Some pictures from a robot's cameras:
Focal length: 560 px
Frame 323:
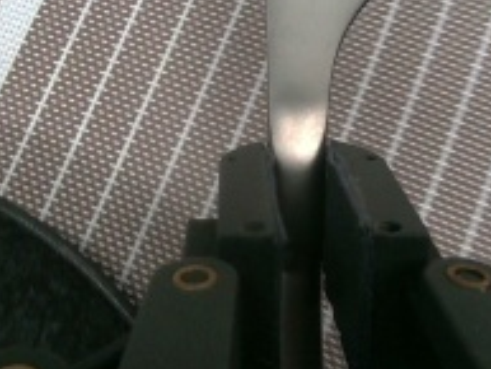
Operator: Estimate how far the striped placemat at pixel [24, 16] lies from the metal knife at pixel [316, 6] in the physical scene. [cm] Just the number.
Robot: 9.3
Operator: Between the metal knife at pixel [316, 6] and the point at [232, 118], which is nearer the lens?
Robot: metal knife at pixel [316, 6]
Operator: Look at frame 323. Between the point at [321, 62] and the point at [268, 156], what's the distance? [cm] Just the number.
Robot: 1.9
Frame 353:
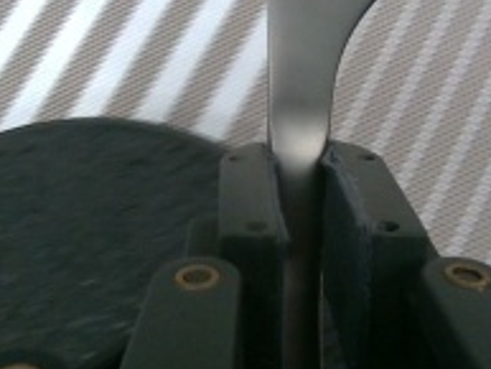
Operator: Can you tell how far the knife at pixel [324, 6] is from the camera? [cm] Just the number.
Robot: 9.2
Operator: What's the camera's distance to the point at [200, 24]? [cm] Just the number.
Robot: 21.0
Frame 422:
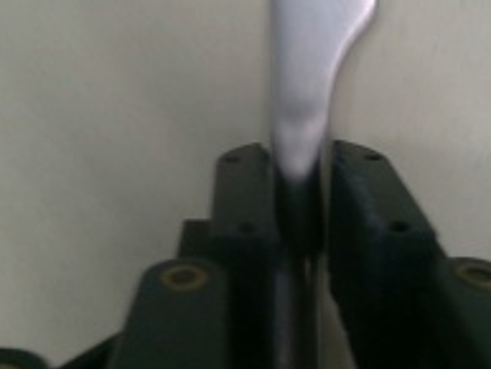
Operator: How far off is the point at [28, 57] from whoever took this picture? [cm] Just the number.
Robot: 12.9
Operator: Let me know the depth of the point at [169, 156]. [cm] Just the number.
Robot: 12.4
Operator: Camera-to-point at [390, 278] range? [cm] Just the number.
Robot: 7.4
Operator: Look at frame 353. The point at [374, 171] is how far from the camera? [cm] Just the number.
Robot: 9.3
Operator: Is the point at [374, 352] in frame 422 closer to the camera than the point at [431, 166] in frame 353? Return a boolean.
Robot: true
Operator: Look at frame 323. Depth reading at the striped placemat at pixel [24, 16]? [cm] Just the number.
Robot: 14.8
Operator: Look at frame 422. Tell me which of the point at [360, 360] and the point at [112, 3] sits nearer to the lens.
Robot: point at [360, 360]
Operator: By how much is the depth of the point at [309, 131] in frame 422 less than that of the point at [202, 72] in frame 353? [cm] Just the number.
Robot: 11.0
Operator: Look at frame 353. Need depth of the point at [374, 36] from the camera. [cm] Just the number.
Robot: 20.3
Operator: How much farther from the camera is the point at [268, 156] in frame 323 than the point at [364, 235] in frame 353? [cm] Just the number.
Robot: 2.1
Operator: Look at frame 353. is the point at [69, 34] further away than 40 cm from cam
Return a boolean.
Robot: false
